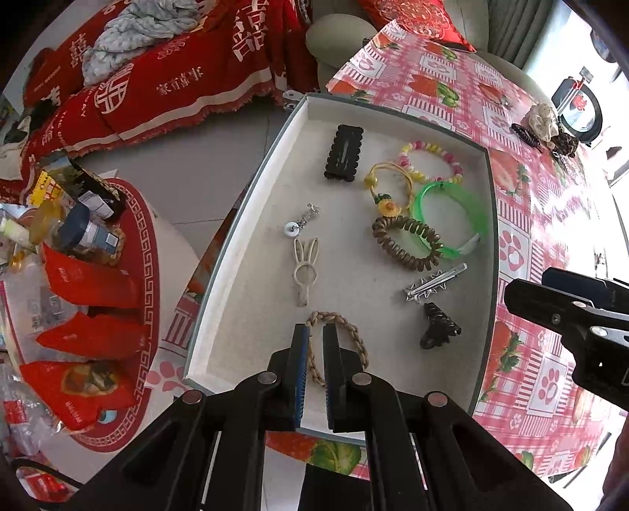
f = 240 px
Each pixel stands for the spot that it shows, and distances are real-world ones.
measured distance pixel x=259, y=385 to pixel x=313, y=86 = 0.975 meters
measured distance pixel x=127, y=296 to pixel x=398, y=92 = 0.563 meters
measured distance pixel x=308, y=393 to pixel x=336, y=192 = 0.171 meters
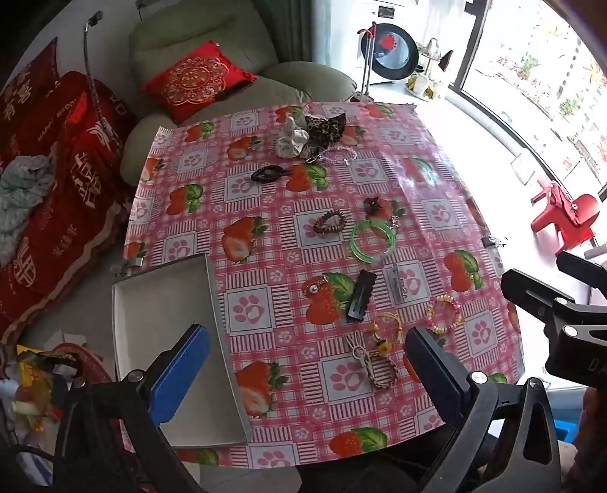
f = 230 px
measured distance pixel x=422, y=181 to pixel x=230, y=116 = 0.532 meters
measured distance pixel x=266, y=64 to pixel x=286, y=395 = 1.435 meters
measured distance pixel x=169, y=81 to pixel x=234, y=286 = 1.037 meters
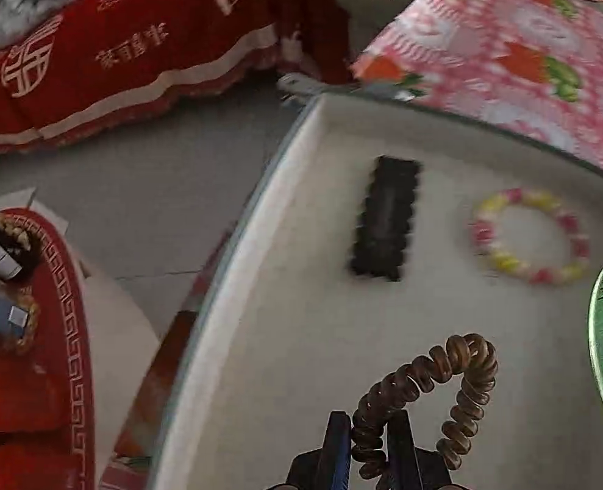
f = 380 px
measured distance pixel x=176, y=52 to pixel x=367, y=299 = 0.939 meters
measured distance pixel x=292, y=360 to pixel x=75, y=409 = 0.380 meters
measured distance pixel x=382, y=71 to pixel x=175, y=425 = 0.282 meters
